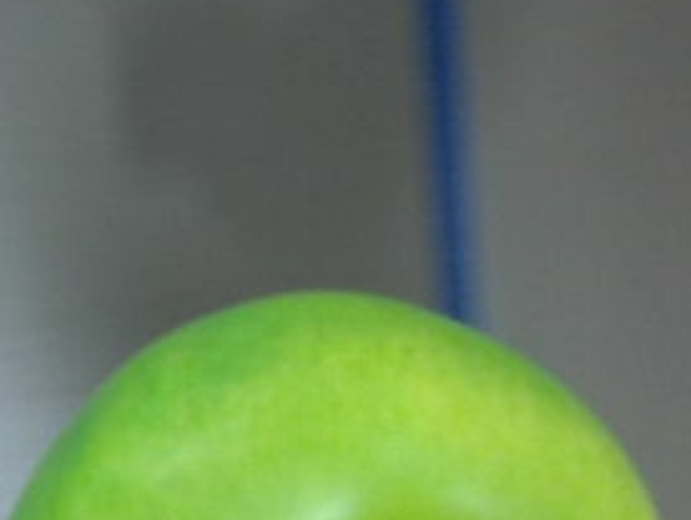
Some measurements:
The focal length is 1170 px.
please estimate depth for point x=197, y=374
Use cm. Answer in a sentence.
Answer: The camera sees point x=197, y=374 at a depth of 13.0 cm.
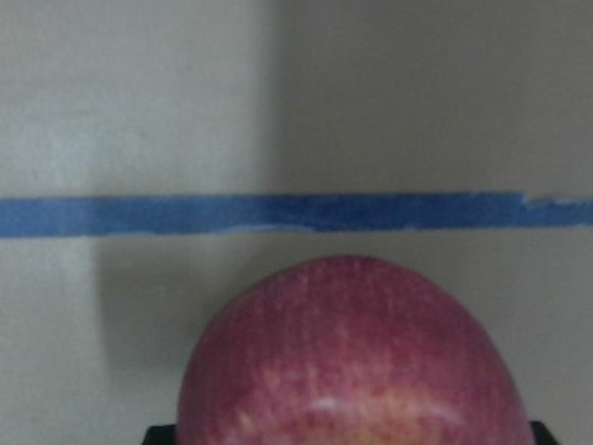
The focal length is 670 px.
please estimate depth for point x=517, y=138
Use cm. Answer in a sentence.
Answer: The camera sees point x=517, y=138 at a depth of 16.7 cm.
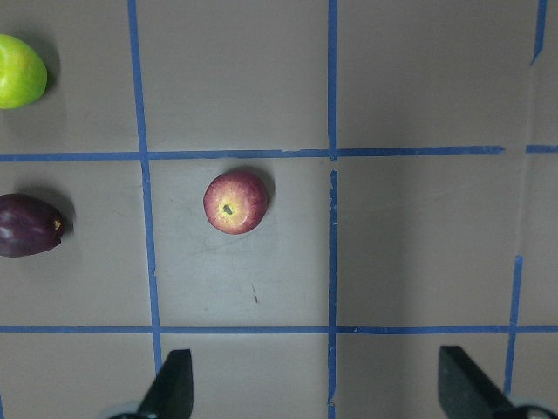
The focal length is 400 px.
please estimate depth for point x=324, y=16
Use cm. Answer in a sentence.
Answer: The camera sees point x=324, y=16 at a depth of 47.8 cm.
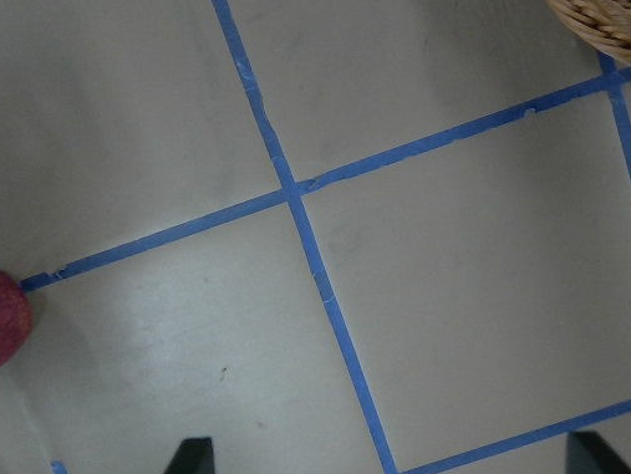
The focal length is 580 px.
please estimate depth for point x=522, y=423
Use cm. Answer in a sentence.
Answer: The camera sees point x=522, y=423 at a depth of 43.8 cm.
